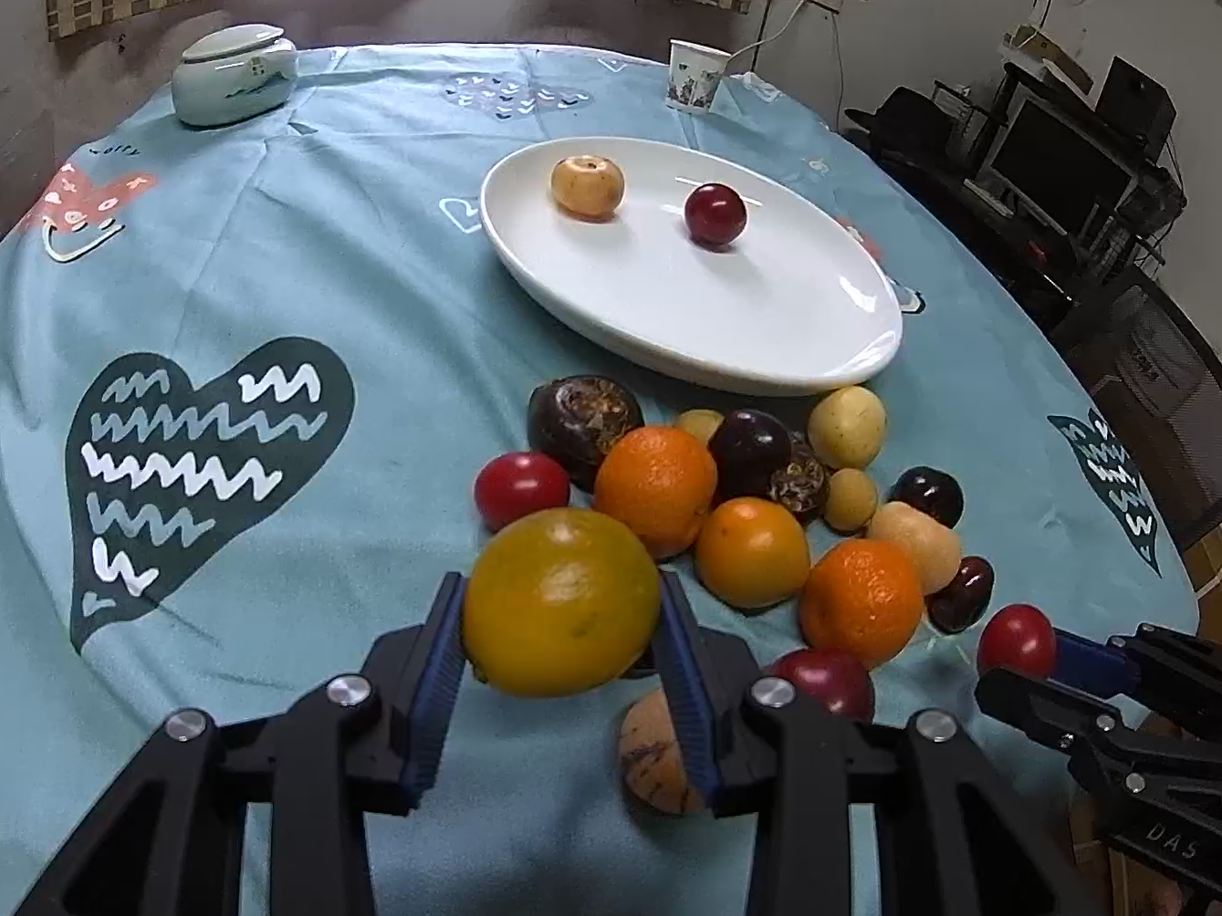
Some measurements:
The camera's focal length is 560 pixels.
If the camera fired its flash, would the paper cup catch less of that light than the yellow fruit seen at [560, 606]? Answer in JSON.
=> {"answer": "yes"}
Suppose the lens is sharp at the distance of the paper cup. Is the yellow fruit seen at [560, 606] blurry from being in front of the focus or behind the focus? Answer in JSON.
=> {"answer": "in front of the focus"}
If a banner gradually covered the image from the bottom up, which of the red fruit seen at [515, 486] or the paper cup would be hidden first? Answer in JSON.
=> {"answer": "the red fruit"}
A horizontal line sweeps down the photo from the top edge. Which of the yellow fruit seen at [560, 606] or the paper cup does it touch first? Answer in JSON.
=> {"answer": "the paper cup"}
